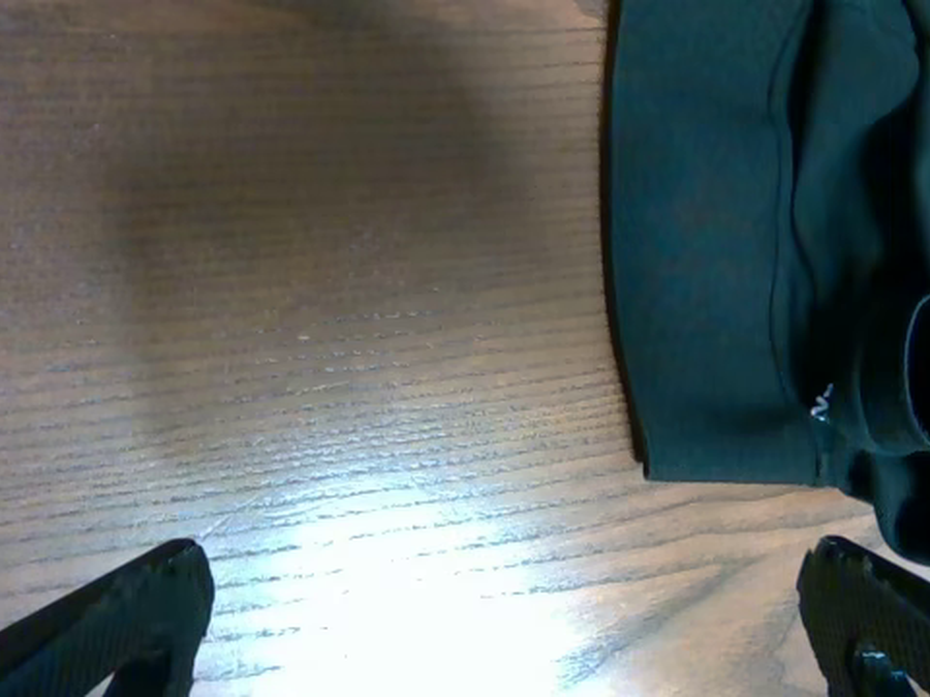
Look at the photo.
Tell me whether the black fabric located at x=867, y=223 is above or below the gripper axis in the wrist view, and how far. Measure in cm. up: 1.9 cm
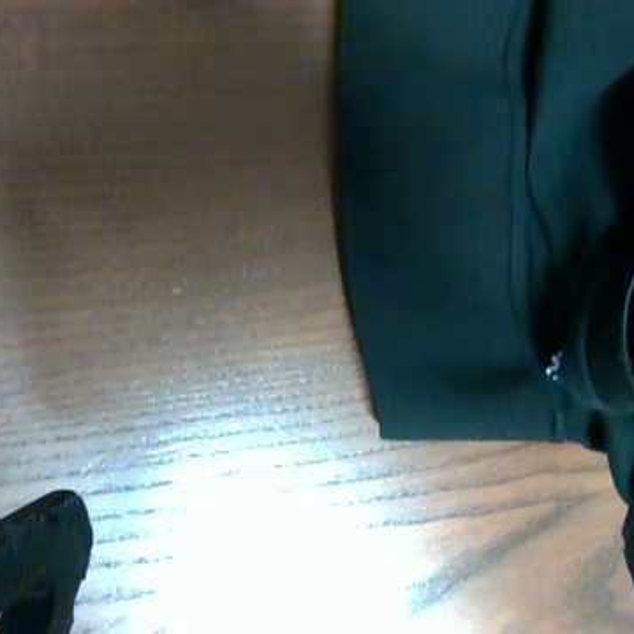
Tell me whether the black fabric located at x=627, y=164 is above or below the gripper axis in the wrist view, and how far. Measure in cm. up: 3.2 cm
